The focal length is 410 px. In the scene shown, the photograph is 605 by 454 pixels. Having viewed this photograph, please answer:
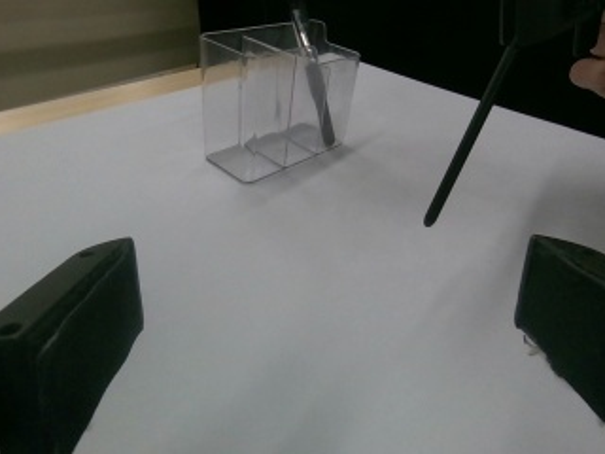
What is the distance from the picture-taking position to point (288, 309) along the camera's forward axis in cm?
23.2

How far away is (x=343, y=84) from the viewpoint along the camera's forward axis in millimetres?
348

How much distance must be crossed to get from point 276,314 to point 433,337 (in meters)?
0.087

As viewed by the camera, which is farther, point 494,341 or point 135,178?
point 135,178

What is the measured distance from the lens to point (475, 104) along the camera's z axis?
20.63 inches

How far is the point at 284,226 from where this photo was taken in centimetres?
29.1

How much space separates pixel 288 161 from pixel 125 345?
0.280 metres

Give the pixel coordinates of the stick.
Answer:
[464,150]

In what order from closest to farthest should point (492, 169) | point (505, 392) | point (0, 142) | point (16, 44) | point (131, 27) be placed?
point (505, 392)
point (0, 142)
point (492, 169)
point (16, 44)
point (131, 27)

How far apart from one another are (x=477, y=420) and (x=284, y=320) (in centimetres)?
10.4

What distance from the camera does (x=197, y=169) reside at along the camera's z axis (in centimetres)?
33.6

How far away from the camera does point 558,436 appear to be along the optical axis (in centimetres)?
19.1

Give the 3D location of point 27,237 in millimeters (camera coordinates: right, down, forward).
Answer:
(-174, 7, 251)

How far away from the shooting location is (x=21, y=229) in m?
0.256

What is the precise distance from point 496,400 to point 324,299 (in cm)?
10.0

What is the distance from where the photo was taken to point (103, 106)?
45.8 cm

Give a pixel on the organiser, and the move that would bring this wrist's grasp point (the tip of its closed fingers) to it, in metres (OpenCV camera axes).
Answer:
[265,104], offset (-0.032, -0.095, 0.181)

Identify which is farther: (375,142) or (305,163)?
(375,142)

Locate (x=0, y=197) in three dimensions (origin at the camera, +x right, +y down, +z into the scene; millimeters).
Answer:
(-212, -21, 279)
